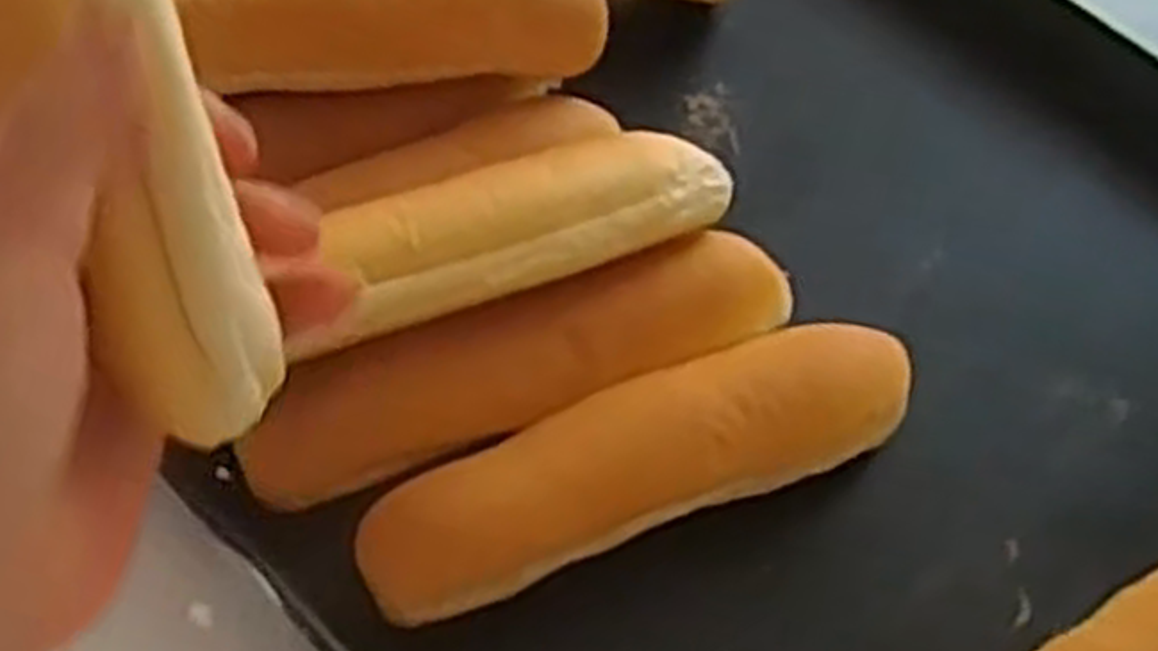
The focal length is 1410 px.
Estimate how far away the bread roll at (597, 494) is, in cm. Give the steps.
Opposite edges: (360, 574), (907, 355)
True size ~ 18.5 cm
Size in the image = sqrt((907 - 360)**2 + (574 - 355)**2) = 589 px
Distance = focal length * true size / size in the image = 1410 * 18.5 / 589 = 44.3 cm
